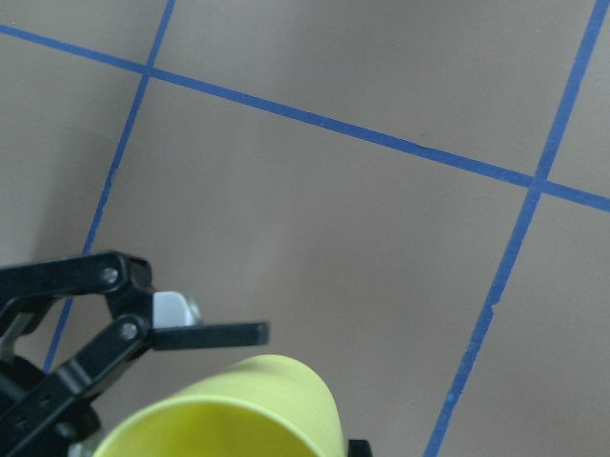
1. Report the depth value at point <61, 225>. Use a full sentence.
The distance between the lens and point <61, 225> is 49 centimetres.
2. Do you think point <462, 218> or point <205, 258> is closer to the camera? Use a full sentence.
Depth-wise, of point <462, 218> and point <205, 258>, the nearer is point <462, 218>.
3. Using depth, how far is point <205, 258> from point <61, 225>? Use a full sentence.
In the real scene, point <205, 258> and point <61, 225> are separated by 19 centimetres, point to point.
4. distance camera point <197, 411>
Use a full sentence.
From where the picture was taken, point <197, 411> is about 16 centimetres away.
